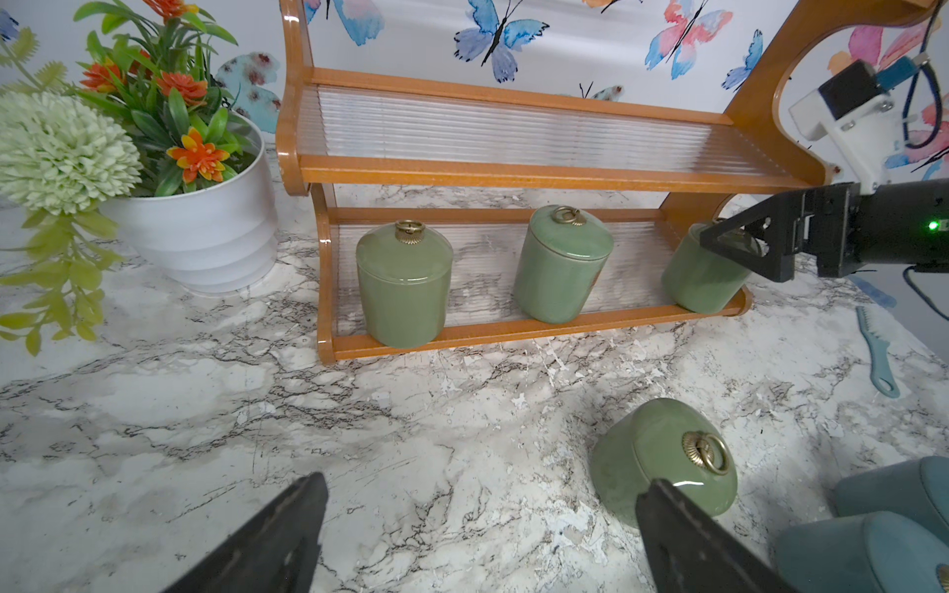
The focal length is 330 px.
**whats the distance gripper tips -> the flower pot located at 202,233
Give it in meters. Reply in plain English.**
The gap between the jaw tips and the flower pot located at 202,233 is about 0.28 meters.

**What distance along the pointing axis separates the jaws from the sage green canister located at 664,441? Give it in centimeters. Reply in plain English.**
Measured along the approach axis, the fingertips are short of the sage green canister located at 664,441 by 10 centimeters.

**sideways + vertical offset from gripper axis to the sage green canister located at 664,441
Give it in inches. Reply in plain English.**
Aligning the claw with the sage green canister located at 664,441 in the tool frame takes 5 inches to the right and 4 inches down.

